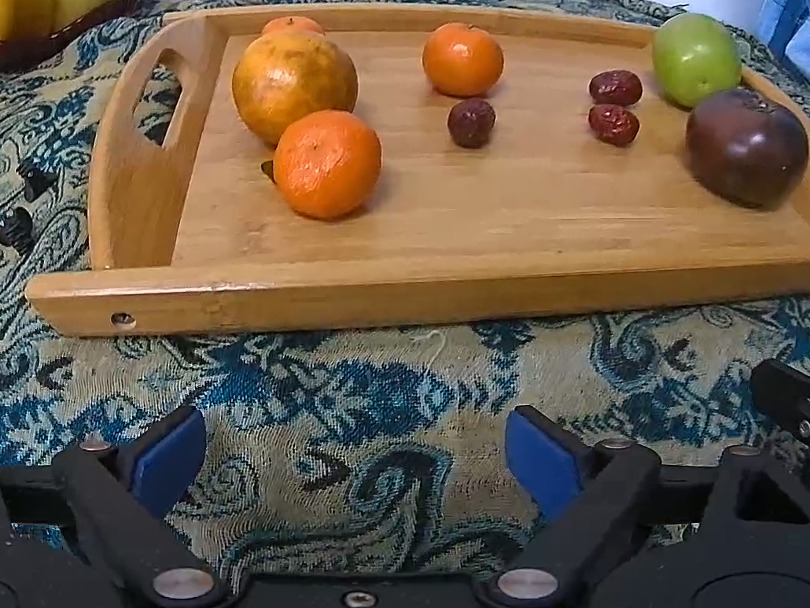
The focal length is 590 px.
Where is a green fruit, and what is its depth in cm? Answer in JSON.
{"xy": [696, 61], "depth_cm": 27.9}
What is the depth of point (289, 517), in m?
0.149
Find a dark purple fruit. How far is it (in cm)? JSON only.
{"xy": [744, 143], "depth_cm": 21.8}
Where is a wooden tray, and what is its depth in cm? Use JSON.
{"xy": [547, 221], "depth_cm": 22.4}
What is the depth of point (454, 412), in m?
0.172
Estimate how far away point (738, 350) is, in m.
0.188
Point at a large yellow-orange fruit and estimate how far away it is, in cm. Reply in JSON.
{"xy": [289, 75], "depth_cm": 22.2}
